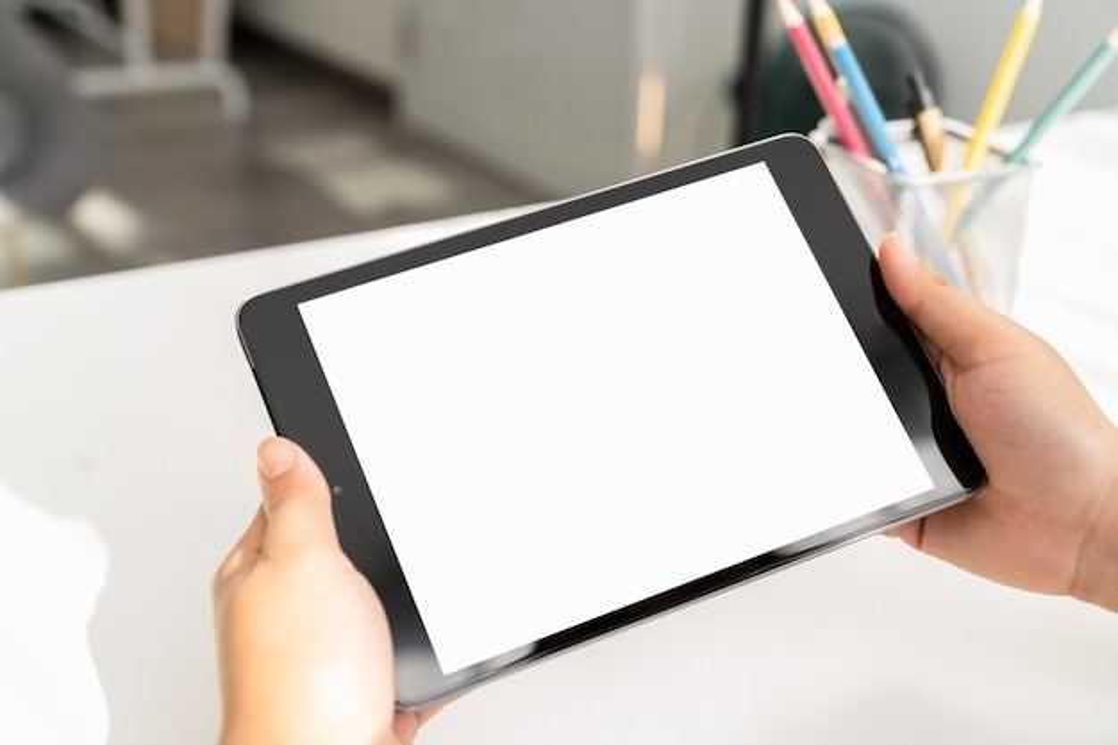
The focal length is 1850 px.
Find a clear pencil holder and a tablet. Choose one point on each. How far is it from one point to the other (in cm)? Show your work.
Clear pencil holder: pixel (942, 208), depth ≈ 70.8 cm
Tablet: pixel (608, 410), depth ≈ 58.9 cm
Difference across the image ≈ 15.1 cm
Depth difference = 70.8 − 58.9 = 11.9 cm
Straight-line distance = √(difference across the image² + depth difference²) = √(15.1² + 11.9²) = 19.2 cm
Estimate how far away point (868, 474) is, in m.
0.589
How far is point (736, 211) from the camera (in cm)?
61.4
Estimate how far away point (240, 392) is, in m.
0.708
